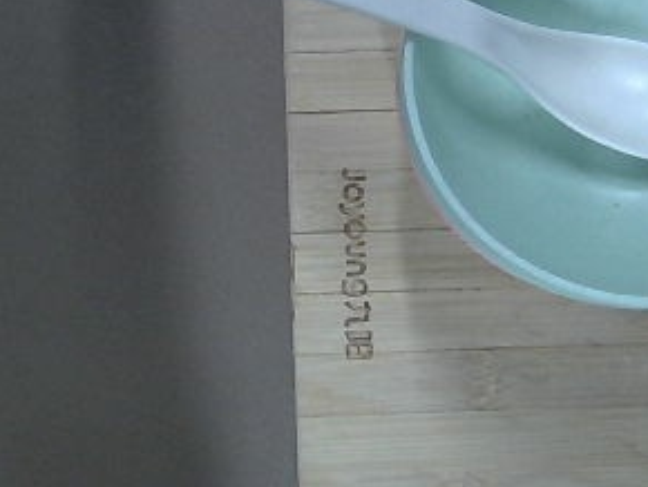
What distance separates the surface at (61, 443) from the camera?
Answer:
About 15.7 in
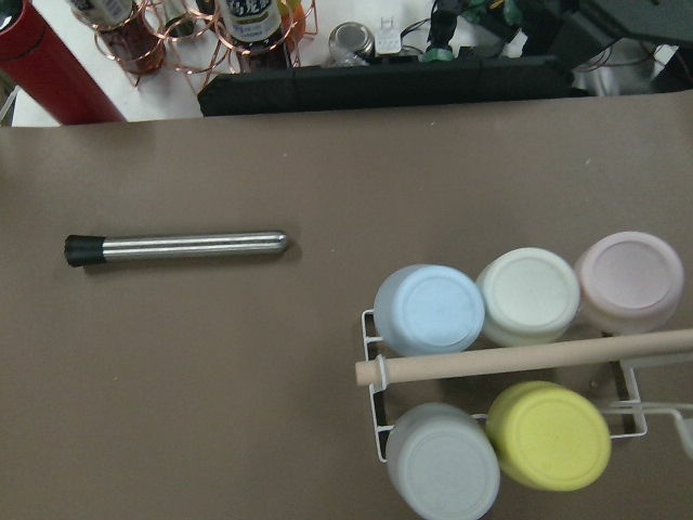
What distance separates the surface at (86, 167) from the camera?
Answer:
About 22.1 in
